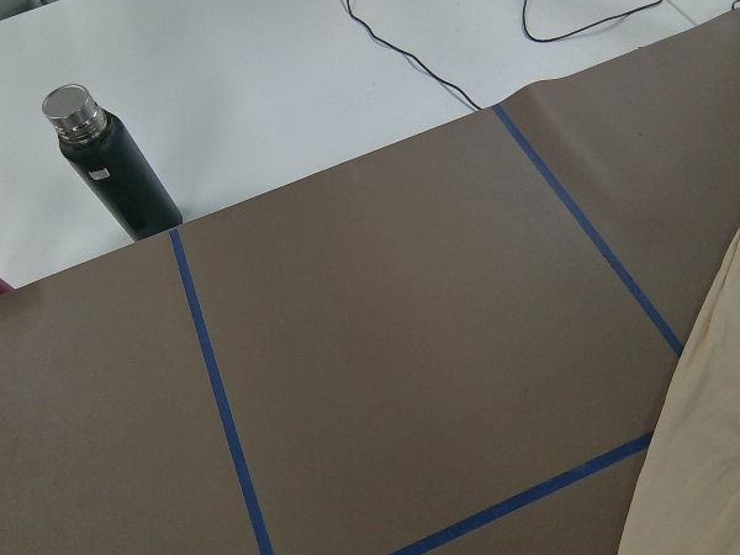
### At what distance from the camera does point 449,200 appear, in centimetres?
The camera is 62.2 cm from point 449,200.

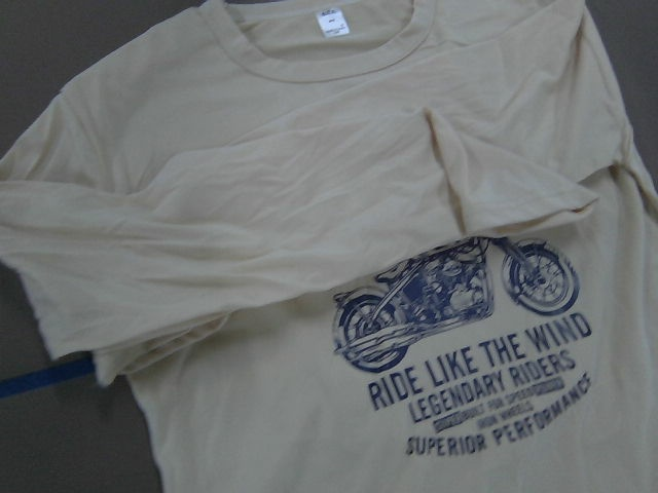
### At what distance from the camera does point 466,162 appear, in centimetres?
The camera is 34.9 cm from point 466,162.

